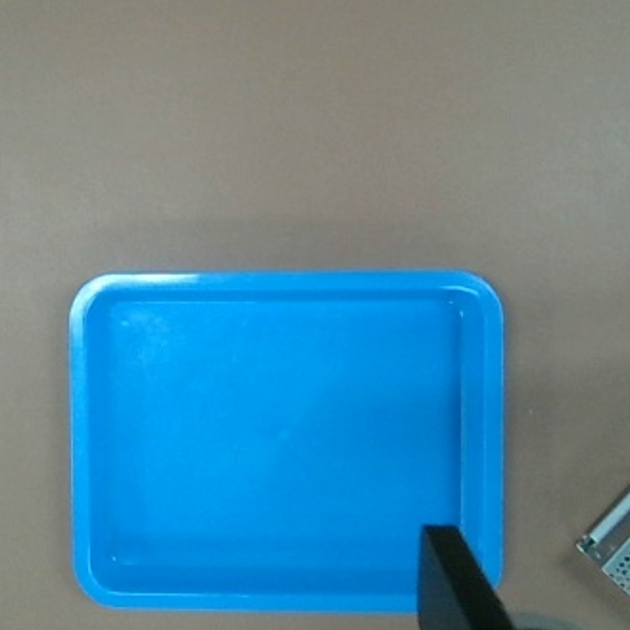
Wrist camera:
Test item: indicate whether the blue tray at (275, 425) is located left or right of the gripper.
Right.
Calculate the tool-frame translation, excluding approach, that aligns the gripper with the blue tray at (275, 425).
33 millimeters to the right, 89 millimeters down.
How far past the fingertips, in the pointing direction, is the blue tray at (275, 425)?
About 430 millimeters.
